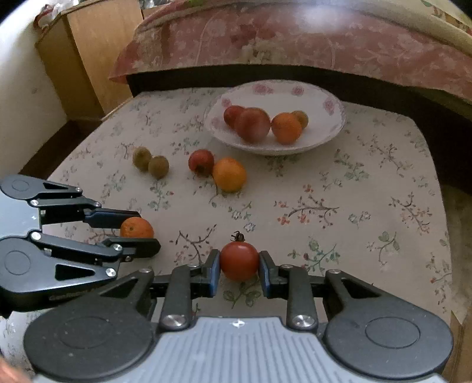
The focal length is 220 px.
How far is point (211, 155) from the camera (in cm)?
23.6
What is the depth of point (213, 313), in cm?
15.3
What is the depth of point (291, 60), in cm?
28.7
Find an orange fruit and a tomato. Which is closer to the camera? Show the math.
Orange fruit: at (228, 172), depth ~ 20.9 cm
Tomato: at (238, 257), depth ~ 13.5 cm
Compare the depths: 13.5 < 20.9
Closer to the camera: tomato
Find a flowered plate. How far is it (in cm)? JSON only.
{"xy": [277, 96], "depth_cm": 30.8}
